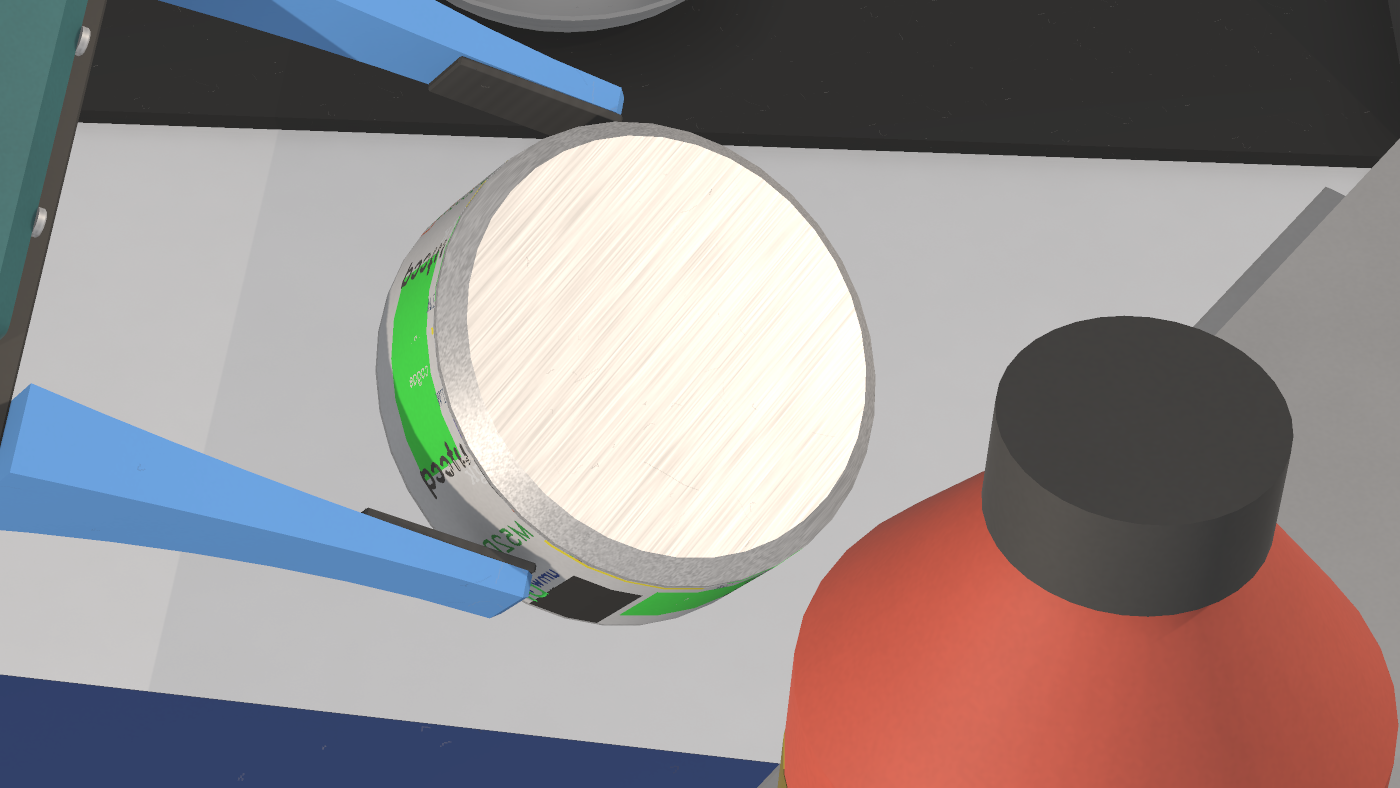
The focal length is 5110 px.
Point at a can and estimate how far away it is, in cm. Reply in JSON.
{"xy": [627, 372], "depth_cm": 88.3}
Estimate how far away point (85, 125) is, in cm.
220.9
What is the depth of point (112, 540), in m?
0.86
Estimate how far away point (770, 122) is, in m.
2.23
